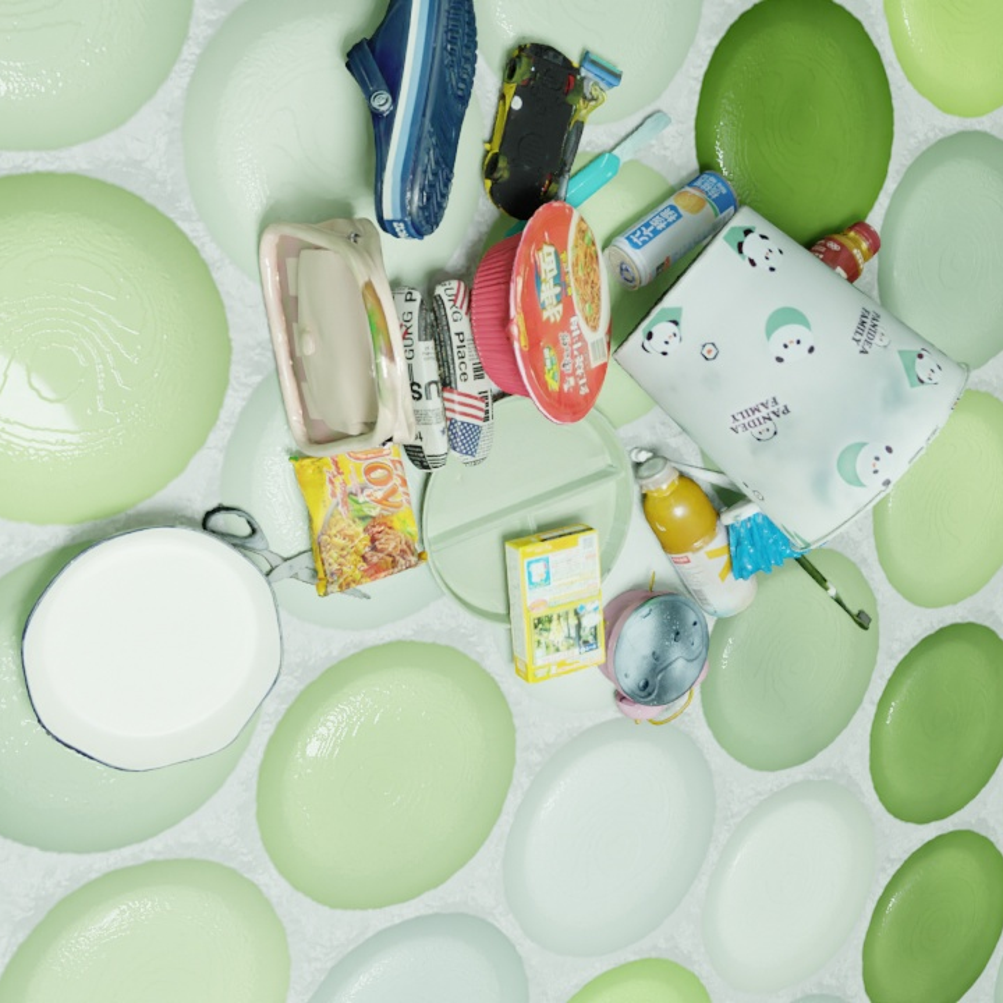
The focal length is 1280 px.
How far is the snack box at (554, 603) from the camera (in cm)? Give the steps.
Edge pixels: (553, 530), (564, 675)
True size across the view ~ 13.9 cm
Size in pixels = sqrt((564 - 553)**2 + (675 - 530)**2) = 145 px
Distance from the camera = focal length * true size / size in pixels = 1280 * 13.9 / 145 = 122.7 cm
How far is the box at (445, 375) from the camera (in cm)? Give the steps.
Edge pixels: (451, 279), (462, 463)
True size across the view ~ 16.1 cm
Size in pixels = sqrt((462 - 451)**2 + (463 - 279)**2) = 184 px
Distance from the camera = focal length * true size / size in pixels = 1280 * 16.1 / 184 = 112.0 cm
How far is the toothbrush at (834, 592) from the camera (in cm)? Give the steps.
Edge pixels: (799, 555), (870, 628)
True size across the view ~ 11.4 cm
Size in pixels = sqrt((870 - 799)**2 + (628 - 555)**2) = 102 px
Distance from the camera = focal length * true size / size in pixels = 1280 * 11.4 / 102 = 143.1 cm
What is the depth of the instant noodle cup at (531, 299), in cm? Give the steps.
Edge pixels: (555, 200), (555, 423)
True size across the view ~ 19.6 cm
Size in pixels = 423 - 200 = 223 px
Distance from the camera = focal length * true size / size in pixels = 1280 * 19.6 / 223 = 112.5 cm
